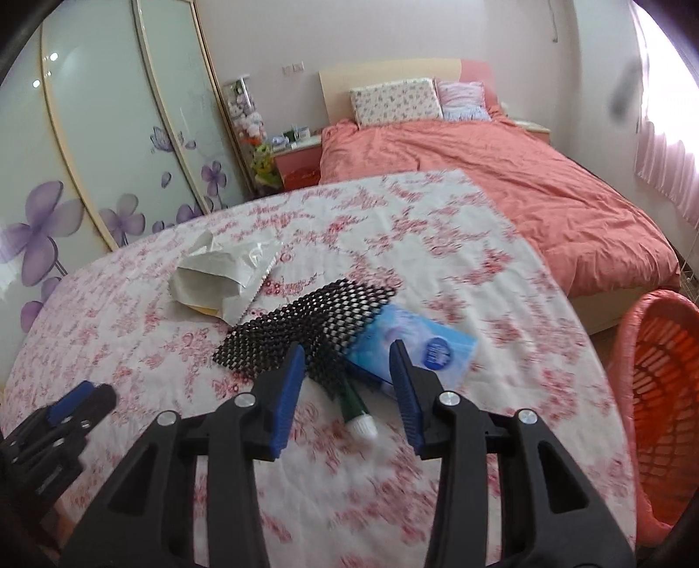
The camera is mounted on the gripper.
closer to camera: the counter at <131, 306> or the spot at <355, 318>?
the spot at <355, 318>

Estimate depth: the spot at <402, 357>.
4.1 inches

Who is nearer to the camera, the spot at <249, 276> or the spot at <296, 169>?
the spot at <249, 276>

